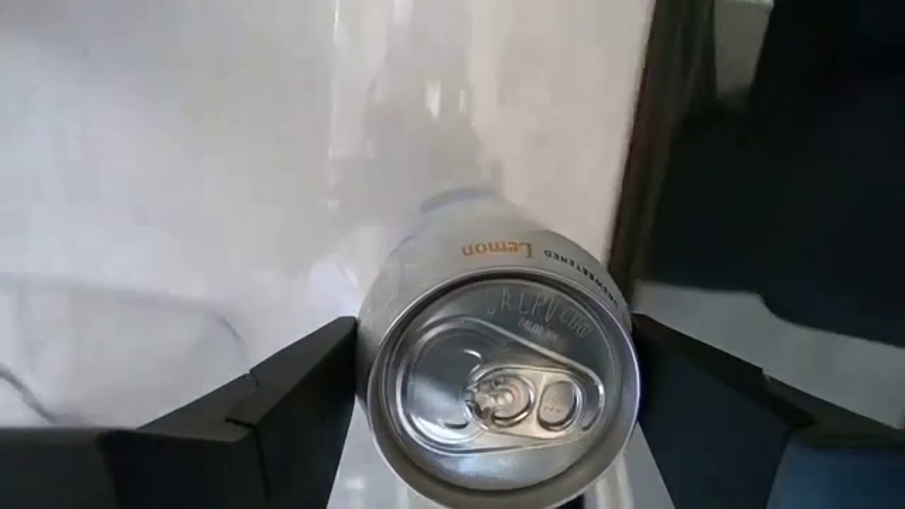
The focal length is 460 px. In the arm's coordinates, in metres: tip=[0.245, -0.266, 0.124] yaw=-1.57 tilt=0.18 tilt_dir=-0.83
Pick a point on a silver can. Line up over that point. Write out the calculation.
Silver can: at (494, 382)
Spot straight below the gripper: (498, 338)
Error right in the picture ≈ -0.006 m
Error up in the picture ≈ 0.000 m
Picture right, in the arm's axes = (cos(yaw), sin(yaw)) = (cos(-1.57), sin(-1.57)) = (0.001, -1.000)
Picture up, in the arm's axes = (-sin(yaw), cos(yaw)) = (1.000, 0.001)
Move = error right · picture right + error up · picture up = -0.006 · (0.001, -1.000) + 0.000 · (1.000, 0.001) = (0.000, 0.006) m
New position = tip + move = (0.245, -0.266) + (0.000, 0.006) = (0.245, -0.260) m
Distance to move = √(0.000² + 0.006²) = 0.006 m
Lined up to begin with (within 0.02 m)? 0.006 < 0.02, so yes
